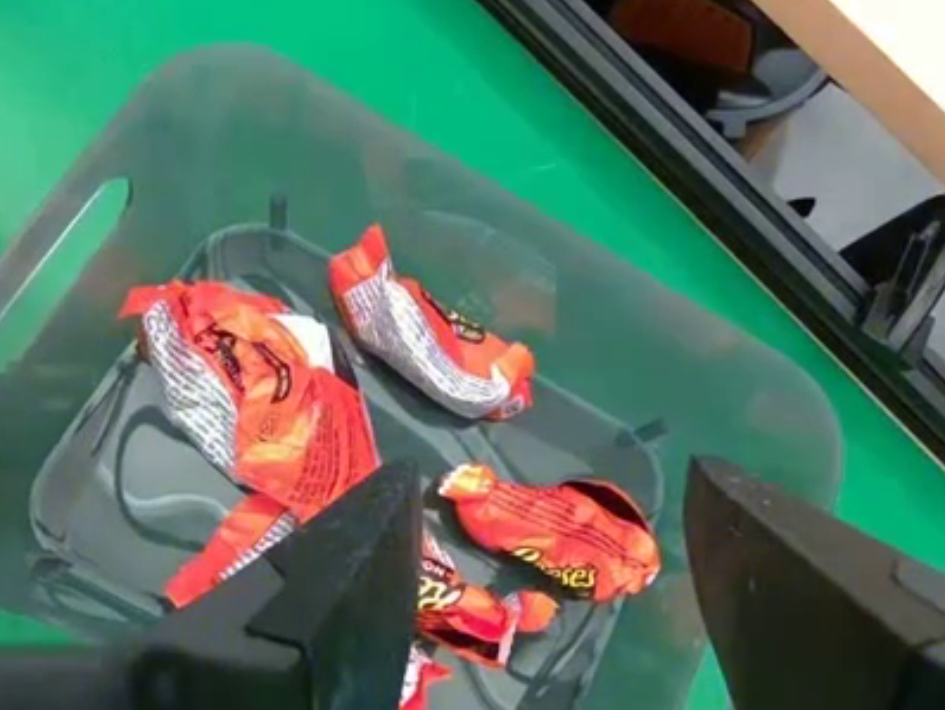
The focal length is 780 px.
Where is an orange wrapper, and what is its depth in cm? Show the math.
Pixel: (571, 523)
Opposite edges: (461, 521), (657, 548)
Size in the image = √((657 − 461)² + (548 − 521)²) = 198 px
Physical size ≈ 6.3 cm
Distance from the camera = focal length × physical size / size in the image = 780 × 6.3 / 198 = 24.8 cm
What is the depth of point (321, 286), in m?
0.254
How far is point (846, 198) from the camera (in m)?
0.921
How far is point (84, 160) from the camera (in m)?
0.170
